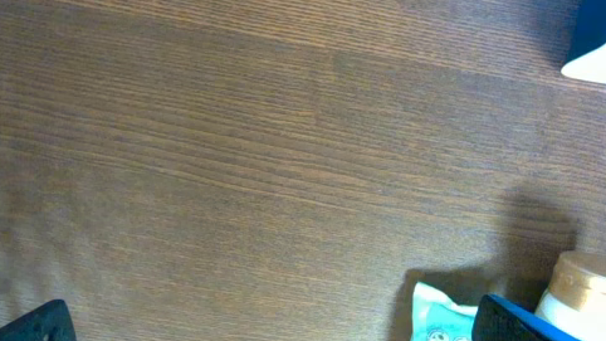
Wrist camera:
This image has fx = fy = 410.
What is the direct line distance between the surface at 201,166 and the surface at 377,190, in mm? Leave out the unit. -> 124
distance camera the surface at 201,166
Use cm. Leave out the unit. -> 28
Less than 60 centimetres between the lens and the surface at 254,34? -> Yes
